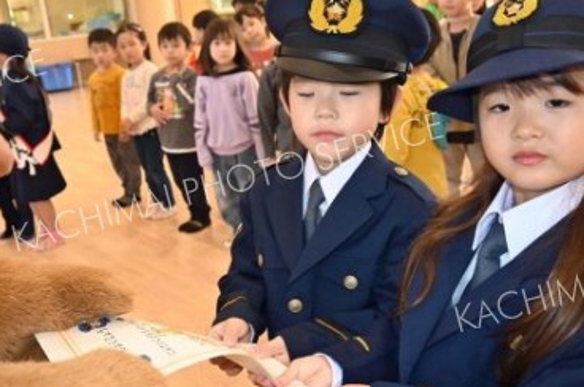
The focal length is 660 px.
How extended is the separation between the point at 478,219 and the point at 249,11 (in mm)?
3665

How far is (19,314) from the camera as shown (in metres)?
0.96

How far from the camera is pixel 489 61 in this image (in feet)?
2.92

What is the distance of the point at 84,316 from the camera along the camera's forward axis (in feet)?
3.25

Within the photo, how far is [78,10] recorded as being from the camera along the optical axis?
480 inches

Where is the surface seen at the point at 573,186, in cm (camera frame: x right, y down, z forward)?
(38, -1, 92)

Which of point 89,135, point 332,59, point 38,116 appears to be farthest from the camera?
point 89,135

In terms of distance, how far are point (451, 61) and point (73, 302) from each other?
8.66 feet

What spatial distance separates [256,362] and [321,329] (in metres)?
0.26

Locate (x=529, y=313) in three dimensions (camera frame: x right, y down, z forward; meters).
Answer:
(0.31, 0.16, 0.90)

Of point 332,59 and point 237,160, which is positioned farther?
point 237,160

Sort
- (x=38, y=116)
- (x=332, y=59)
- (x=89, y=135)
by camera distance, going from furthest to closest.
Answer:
(x=89, y=135) > (x=38, y=116) > (x=332, y=59)

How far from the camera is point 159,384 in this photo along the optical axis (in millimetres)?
722

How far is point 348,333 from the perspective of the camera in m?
1.18

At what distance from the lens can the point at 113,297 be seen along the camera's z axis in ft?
3.31

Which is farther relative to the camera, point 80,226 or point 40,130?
point 80,226

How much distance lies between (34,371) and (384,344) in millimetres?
612

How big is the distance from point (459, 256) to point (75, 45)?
40.5ft

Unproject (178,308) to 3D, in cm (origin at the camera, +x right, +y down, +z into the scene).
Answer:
(-55, 56, 315)

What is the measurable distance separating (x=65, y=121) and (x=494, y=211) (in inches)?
336

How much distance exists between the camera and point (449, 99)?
3.45 feet

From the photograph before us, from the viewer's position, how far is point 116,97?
4.78 m
